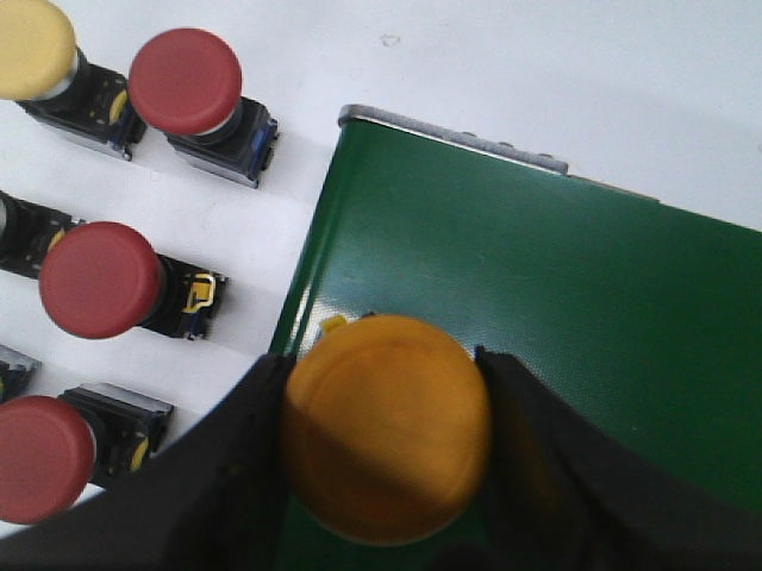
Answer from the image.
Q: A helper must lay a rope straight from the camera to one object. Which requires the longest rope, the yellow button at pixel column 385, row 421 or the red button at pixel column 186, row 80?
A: the red button
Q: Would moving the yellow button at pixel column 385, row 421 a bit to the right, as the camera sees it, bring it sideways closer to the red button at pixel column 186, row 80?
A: no
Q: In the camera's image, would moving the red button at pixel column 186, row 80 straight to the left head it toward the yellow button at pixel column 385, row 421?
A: no
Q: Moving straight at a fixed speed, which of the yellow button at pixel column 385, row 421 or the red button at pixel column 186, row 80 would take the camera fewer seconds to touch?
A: the yellow button
